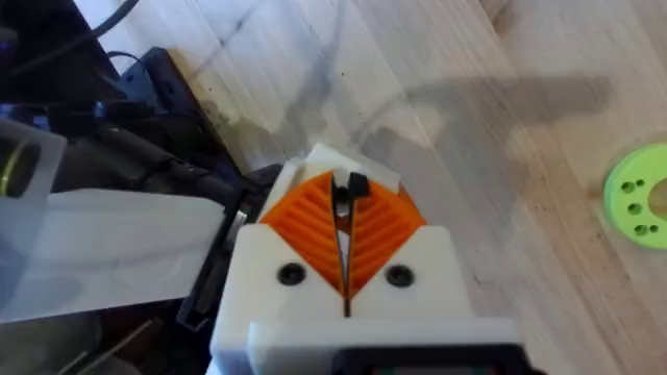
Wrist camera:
> At what distance from the camera does the surface at (326, 132) appear, in centimeters? Leave out the unit.
38.7
> Distance of the surface at (326, 132) relative to the surface at (499, 240), in centimeters? Leave out the unit.
19.7
> Camera distance of the surface at (545, 206), in centimeters? Leave out the unit.
34.5
> From the camera's point of view, is the surface at (484, 93) more than 20 cm away?
Yes
